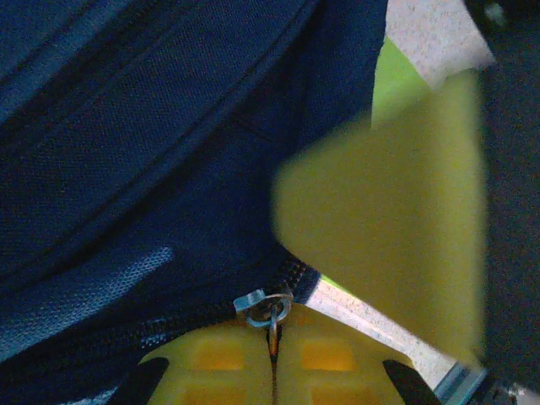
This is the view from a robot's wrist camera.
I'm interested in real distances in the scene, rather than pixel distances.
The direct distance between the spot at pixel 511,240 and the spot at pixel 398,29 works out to 12.6 inches.
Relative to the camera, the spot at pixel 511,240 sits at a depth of 1.4 inches.
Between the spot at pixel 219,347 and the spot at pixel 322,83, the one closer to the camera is the spot at pixel 219,347.
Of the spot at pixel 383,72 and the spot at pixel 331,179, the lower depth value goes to the spot at pixel 331,179.
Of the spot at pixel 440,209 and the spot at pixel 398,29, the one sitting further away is the spot at pixel 398,29.
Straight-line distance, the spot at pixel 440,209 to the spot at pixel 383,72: 11.0 inches.
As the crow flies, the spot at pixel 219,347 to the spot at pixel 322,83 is 3.9 inches.
